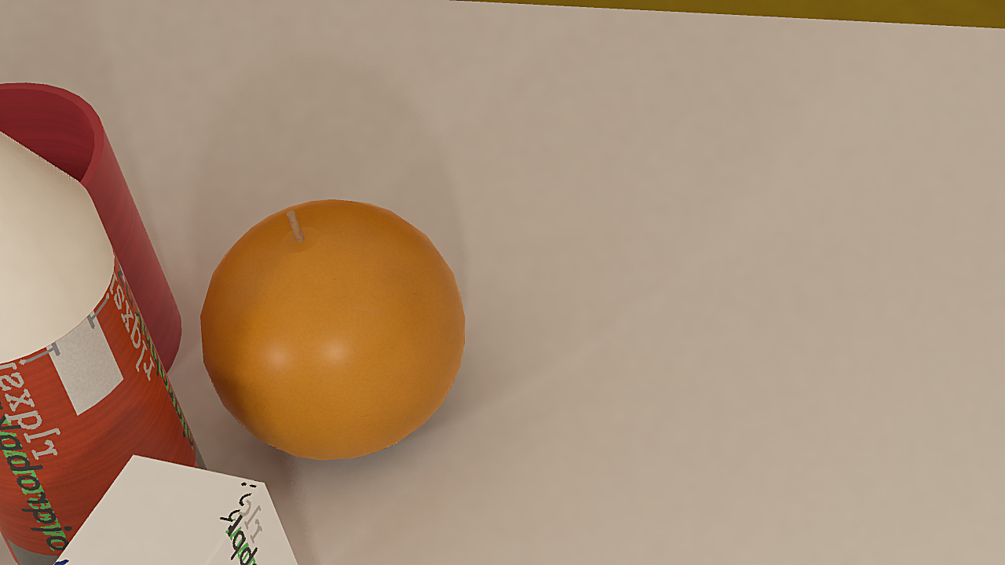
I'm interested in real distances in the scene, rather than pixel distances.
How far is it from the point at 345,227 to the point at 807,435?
14.7 centimetres

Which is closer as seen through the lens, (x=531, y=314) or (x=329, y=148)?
(x=531, y=314)

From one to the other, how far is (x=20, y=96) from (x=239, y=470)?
14.2 centimetres

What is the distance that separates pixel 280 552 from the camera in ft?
2.400

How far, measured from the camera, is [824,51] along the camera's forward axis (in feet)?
3.081

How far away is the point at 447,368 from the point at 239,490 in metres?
0.116

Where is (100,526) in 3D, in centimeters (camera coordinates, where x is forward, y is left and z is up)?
(72.0, 10.3, -6.3)

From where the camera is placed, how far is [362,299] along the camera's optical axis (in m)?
0.799

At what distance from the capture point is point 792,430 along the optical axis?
81.2cm

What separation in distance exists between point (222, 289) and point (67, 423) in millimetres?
71

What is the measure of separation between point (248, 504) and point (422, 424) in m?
0.122

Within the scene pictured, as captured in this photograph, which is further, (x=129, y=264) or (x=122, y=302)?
(x=129, y=264)

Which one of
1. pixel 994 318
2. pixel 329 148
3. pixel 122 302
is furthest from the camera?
pixel 329 148

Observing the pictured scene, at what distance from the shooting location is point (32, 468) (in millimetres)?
775

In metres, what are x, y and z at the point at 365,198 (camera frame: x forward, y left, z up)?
(0.936, 0.046, 0.028)

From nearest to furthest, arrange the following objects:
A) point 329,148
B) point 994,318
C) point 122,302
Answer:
point 122,302, point 994,318, point 329,148

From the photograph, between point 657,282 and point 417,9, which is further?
point 417,9

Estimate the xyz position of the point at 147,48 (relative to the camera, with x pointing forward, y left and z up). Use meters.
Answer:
(1.031, 0.131, 0.086)

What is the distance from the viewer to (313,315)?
2.613 ft

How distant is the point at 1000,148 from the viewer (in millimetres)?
882

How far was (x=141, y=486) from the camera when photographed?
2.388 feet

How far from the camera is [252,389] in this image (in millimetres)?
807

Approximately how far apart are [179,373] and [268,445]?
0.051 m
